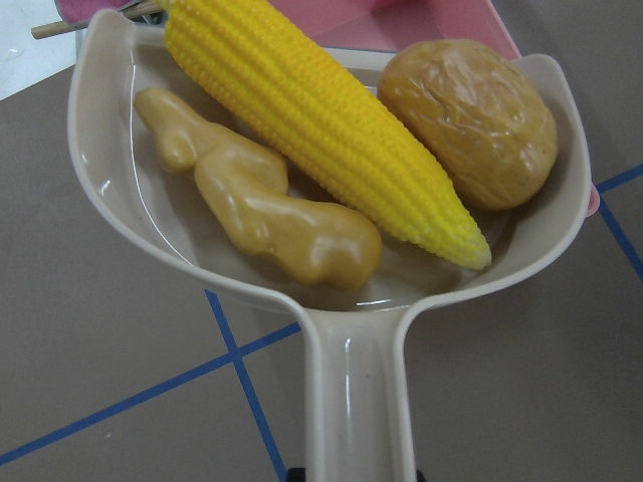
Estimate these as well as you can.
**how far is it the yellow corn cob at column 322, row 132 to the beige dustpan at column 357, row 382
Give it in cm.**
9.5 cm.

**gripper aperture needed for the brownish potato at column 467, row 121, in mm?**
51 mm.

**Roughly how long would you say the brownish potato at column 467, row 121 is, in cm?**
7.8 cm.

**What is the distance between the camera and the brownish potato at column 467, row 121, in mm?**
182 mm.

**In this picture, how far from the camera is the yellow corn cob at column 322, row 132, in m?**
0.180 m.

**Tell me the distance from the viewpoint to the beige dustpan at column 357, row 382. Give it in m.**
0.135 m.

